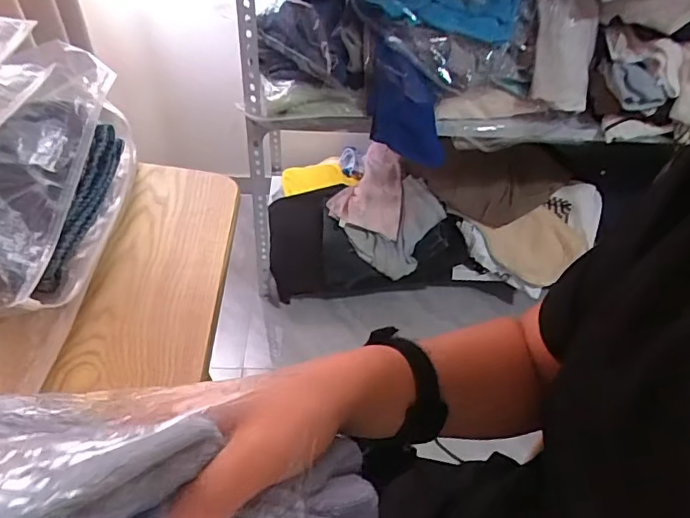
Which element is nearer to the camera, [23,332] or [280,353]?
[23,332]

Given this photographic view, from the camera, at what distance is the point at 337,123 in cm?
98.4

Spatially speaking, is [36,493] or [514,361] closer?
[36,493]

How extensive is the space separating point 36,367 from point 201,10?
2.715 ft

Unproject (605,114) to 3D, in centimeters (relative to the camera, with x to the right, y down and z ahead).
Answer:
(51.3, -28.5, 101.8)

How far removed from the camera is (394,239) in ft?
4.409

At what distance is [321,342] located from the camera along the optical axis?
54.57 inches

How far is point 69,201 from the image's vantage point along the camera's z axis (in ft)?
1.645

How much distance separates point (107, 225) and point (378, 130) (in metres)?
0.559

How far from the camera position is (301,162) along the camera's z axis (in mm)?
1586

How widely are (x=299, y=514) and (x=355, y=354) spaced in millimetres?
102

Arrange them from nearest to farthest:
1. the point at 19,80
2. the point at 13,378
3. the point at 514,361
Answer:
the point at 514,361 < the point at 13,378 < the point at 19,80

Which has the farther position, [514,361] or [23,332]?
[23,332]

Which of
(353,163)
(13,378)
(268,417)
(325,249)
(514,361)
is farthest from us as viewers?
(353,163)

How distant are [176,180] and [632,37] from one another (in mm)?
929

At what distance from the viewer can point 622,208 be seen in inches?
58.60

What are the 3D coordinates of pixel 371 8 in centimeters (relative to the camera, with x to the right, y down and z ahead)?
(4.5, -41.9, 86.7)

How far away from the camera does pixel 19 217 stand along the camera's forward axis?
0.466 metres

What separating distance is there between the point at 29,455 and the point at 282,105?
86.5 cm

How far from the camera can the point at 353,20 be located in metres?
0.885

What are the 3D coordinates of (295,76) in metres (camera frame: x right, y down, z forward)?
(-0.093, -0.341, 0.970)

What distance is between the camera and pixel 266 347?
1.356 metres

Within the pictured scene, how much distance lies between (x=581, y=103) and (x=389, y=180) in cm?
51.1
